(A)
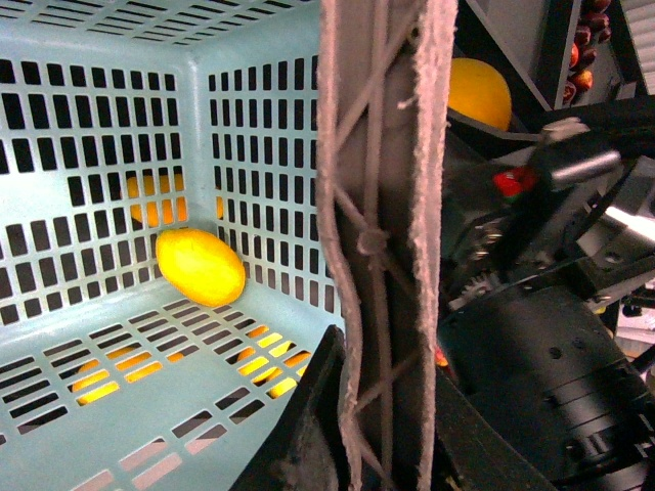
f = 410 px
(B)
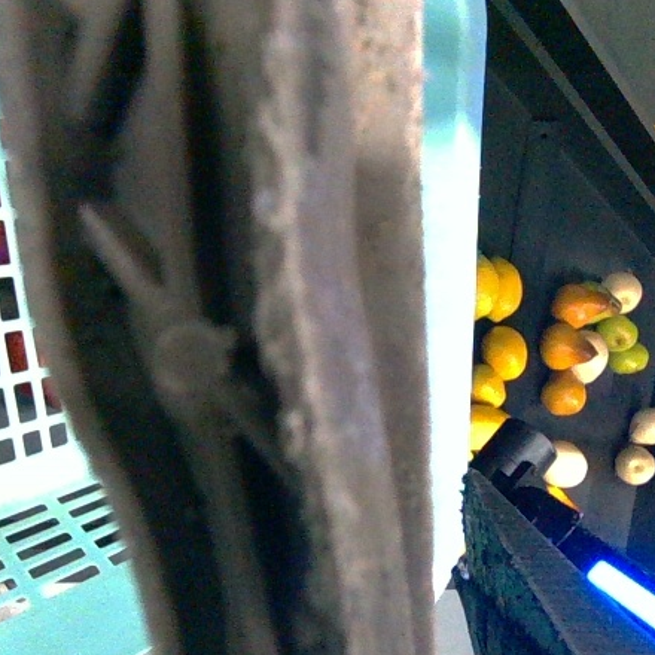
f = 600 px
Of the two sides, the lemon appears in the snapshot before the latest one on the left.
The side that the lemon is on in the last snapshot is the right.
